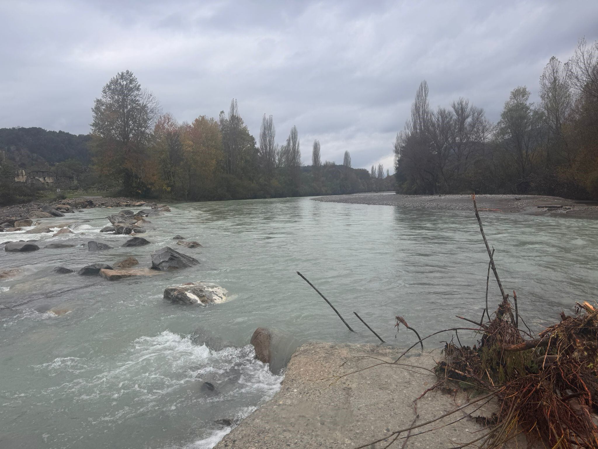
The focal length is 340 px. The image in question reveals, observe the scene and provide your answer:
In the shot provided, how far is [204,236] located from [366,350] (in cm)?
990

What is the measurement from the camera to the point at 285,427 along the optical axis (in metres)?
2.30

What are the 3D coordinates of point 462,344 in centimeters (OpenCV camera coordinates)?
(172, 126, 360)

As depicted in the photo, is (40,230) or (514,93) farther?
(514,93)

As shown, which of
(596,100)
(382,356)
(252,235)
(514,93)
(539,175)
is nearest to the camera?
(382,356)

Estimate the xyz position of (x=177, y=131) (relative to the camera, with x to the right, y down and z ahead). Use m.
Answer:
(-15.24, -11.72, 43.06)

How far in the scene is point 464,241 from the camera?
34.6 feet

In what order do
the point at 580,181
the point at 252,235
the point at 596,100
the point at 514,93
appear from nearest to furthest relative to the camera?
the point at 252,235
the point at 596,100
the point at 580,181
the point at 514,93

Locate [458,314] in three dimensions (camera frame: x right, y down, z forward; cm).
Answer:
(208, 117, 447)

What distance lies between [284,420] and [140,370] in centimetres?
169

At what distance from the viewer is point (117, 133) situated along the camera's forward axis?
34812 millimetres

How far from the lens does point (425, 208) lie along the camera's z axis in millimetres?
27578

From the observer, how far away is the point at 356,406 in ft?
8.11

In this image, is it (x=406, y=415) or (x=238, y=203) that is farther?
(x=238, y=203)

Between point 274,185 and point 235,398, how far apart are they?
6044 cm

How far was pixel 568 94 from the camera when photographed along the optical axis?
27297 mm

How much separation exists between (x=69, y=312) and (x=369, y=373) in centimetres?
425

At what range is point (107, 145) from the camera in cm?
3416

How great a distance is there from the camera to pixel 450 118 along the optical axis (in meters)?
43.3

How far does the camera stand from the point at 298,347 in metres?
3.60

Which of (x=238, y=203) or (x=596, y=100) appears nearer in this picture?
(x=596, y=100)

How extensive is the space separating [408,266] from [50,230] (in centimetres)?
1353

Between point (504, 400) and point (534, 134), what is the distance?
39.6m
